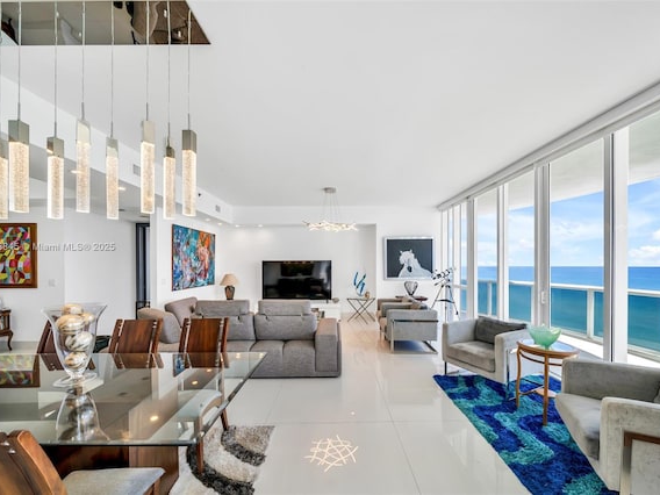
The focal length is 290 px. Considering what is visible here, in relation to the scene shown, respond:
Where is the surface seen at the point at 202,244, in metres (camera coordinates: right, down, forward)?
(-2.92, -0.07, 6.79)

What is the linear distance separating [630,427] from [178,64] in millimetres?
3376

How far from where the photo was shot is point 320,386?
345 cm

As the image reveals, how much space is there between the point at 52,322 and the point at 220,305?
2138mm

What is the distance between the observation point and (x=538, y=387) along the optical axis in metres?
3.19

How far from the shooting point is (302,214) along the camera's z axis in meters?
7.20

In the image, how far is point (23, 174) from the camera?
1.67 metres

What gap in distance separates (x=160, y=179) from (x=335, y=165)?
2496 millimetres

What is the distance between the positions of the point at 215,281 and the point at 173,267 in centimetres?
219

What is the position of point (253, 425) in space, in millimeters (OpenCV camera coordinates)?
(-670, 1588, 2607)

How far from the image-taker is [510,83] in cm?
214

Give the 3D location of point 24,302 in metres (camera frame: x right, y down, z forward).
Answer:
(-5.10, 0.92, 5.03)

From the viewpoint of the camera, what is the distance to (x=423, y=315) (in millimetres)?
4624

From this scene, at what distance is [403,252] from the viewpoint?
7168mm

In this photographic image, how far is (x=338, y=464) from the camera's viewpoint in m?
2.08

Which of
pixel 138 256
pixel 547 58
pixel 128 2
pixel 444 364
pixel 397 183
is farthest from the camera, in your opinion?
pixel 138 256

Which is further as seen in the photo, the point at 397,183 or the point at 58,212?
the point at 397,183

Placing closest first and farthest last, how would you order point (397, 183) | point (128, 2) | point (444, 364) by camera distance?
point (128, 2) < point (444, 364) < point (397, 183)

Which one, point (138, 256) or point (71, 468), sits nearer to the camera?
point (71, 468)

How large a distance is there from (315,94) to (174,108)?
1.26 meters

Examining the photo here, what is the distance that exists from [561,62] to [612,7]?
421mm

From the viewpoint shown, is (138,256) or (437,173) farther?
(138,256)

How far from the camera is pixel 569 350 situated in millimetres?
2712
